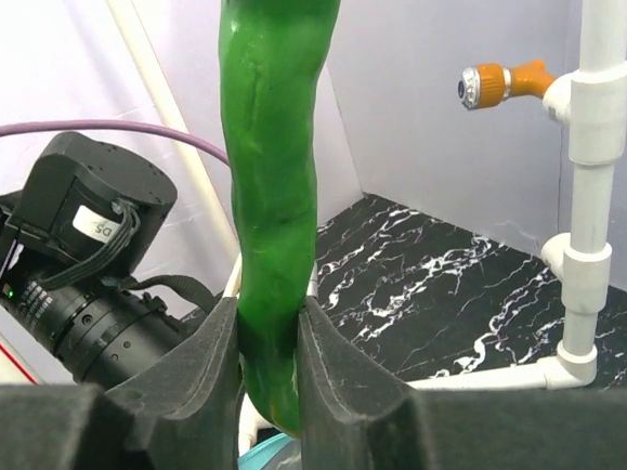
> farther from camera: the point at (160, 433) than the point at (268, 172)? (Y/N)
N.
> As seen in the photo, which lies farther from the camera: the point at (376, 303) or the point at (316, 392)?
The point at (376, 303).
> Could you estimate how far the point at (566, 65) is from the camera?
19.9in.
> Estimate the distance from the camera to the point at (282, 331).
4.9in.
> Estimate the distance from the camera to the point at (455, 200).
29.5in.
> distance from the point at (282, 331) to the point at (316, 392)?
1.9in.
